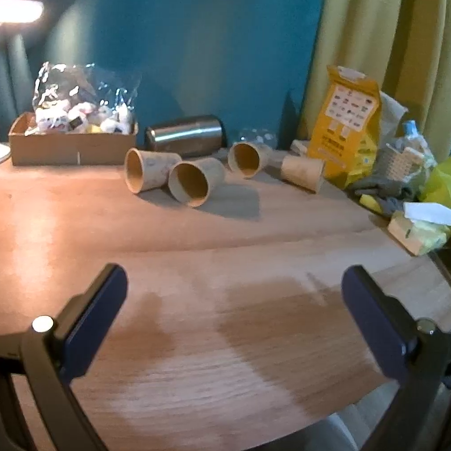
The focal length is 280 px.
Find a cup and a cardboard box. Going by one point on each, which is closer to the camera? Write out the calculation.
Cup: at (192, 179), depth ≈ 44.9 cm
Cardboard box: at (36, 149), depth ≈ 39.9 cm
Comparison: 39.9 < 44.9
Closer: cardboard box
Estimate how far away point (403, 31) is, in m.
0.600
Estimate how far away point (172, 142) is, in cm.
51.5
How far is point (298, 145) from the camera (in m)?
0.718
